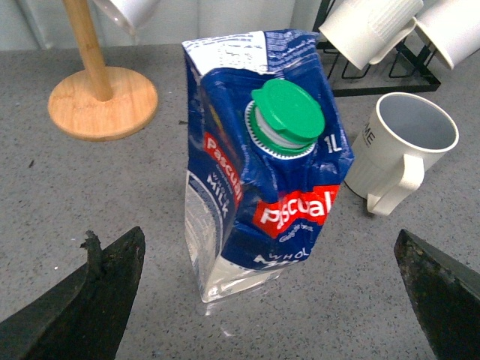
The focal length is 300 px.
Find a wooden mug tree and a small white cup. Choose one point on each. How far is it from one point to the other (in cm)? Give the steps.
Wooden mug tree: pixel (103, 103), depth ≈ 36.6 cm
Small white cup: pixel (409, 133), depth ≈ 33.3 cm
Offset in the image plane ≈ 35.9 cm
Depth offset = 36.6 - 33.3 = 3.3 cm
Straight-line distance = √(offset in the image plane² + depth offset²) = √(35.9² + 3.3²) = 36.1 cm
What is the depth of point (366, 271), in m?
0.292
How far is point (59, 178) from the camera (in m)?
0.310
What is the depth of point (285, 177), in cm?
12.7
